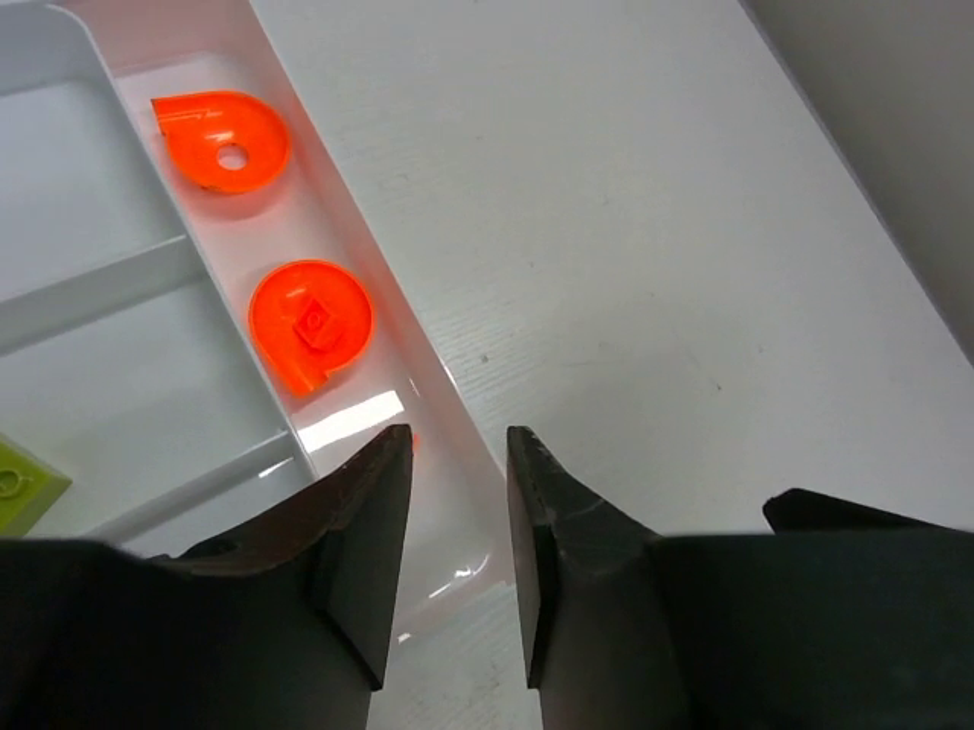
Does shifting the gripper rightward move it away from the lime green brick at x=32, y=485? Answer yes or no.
Yes.

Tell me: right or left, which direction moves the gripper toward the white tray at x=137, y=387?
Left.

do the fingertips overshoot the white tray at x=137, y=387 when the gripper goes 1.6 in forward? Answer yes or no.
No.

